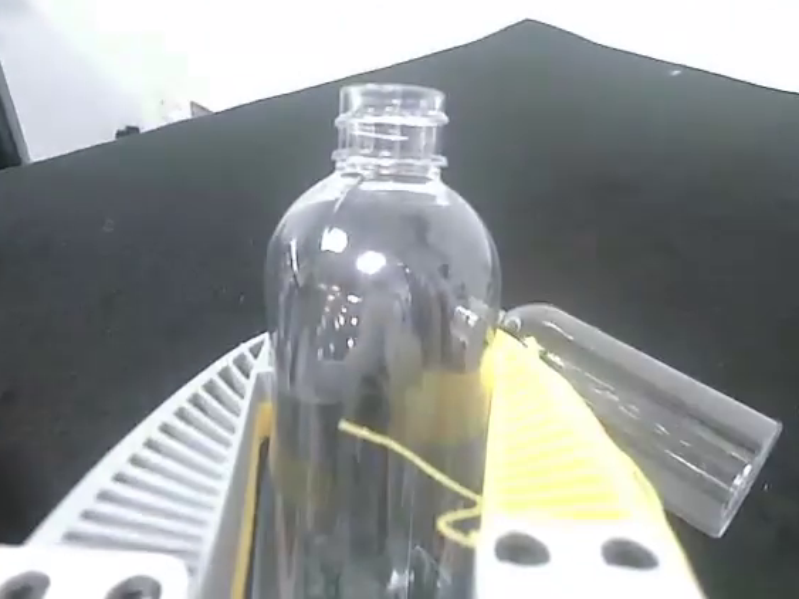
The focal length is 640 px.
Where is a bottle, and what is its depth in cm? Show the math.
Pixel: (383, 261)
Opposite edges: (271, 342), (487, 342)
Apparent span = 487 - 271 = 216 px
Real span: about 3.7 cm
Depth = focal length * real span / apparent span = 640 * 3.7 / 216 = 11.0 cm
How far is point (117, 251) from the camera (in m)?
0.372
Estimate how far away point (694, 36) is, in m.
0.722
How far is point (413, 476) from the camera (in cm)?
10.8
